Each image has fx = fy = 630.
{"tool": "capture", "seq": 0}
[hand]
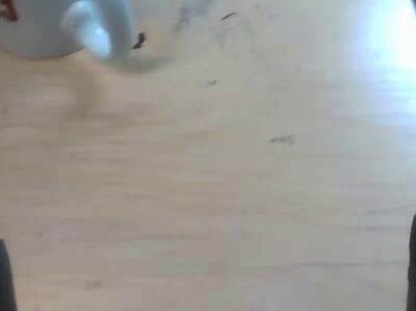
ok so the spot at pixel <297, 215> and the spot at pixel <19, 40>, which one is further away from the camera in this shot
spot at pixel <19, 40>
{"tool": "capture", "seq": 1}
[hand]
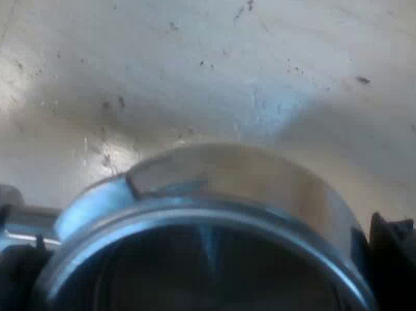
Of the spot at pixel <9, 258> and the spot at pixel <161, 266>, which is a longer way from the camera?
spot at pixel <161, 266>
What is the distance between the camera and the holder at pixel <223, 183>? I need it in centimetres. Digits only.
10.8
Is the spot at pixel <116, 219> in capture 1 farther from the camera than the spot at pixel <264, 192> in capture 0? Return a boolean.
False
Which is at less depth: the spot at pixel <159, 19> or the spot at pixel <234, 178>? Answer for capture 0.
spot at pixel <234, 178>
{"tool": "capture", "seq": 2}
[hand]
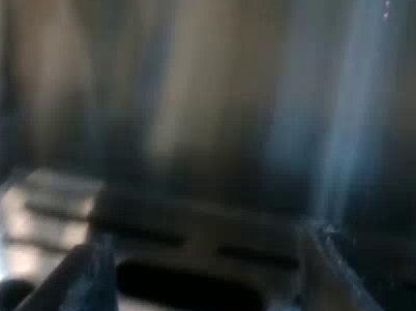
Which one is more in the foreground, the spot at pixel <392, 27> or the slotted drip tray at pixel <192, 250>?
spot at pixel <392, 27>
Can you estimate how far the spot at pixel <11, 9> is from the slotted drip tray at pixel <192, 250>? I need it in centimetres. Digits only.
10.8
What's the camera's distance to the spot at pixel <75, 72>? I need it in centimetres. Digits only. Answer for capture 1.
26.7
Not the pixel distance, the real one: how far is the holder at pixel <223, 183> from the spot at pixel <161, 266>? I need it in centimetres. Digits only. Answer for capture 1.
2.6
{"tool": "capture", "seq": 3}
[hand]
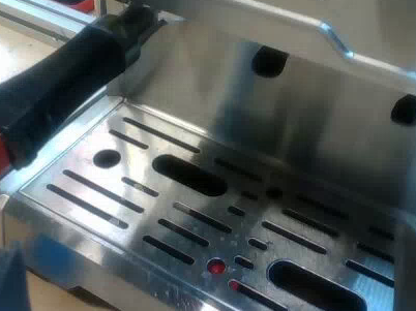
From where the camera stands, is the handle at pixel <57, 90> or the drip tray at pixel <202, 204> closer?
handle
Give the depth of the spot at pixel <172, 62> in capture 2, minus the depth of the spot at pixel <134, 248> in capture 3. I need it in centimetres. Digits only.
-15.3
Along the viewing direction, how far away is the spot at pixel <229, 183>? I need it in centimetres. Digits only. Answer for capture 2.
24.9
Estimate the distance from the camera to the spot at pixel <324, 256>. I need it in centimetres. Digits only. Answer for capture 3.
36.9
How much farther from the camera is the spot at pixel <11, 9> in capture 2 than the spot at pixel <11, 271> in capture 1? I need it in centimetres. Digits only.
12.9
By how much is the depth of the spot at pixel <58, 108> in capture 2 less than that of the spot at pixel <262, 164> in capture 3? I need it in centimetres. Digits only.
18.0
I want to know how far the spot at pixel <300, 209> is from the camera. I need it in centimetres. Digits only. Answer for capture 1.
11.0
